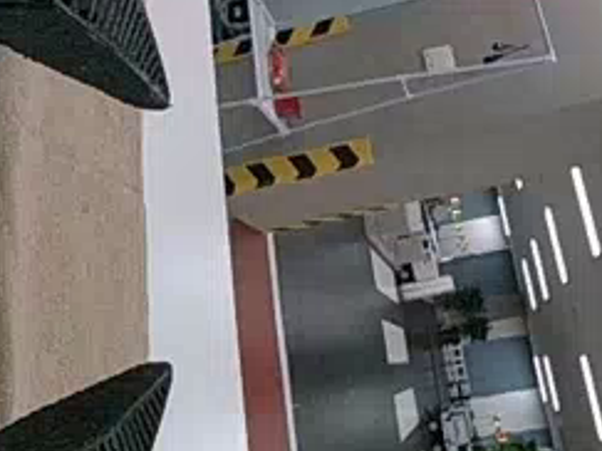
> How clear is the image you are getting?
It is rather soft and grainy, so the details in the background are blurry.
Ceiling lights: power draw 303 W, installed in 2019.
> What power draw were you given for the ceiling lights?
303 W
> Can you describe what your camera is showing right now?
My view is turned sideways, with two black ribbed fingers by a tan surface with a white border on the left, and a large indoor room with yellow and black striped markings and rows of ceiling lights on the right.
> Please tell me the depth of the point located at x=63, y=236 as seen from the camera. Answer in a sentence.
Looking through the camera, the point located at x=63, y=236 is about 0.38 metres away.
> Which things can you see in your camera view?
Black ribbed gripper fingers, tan surface, hazard stripes, white frame, ceiling lights, plants
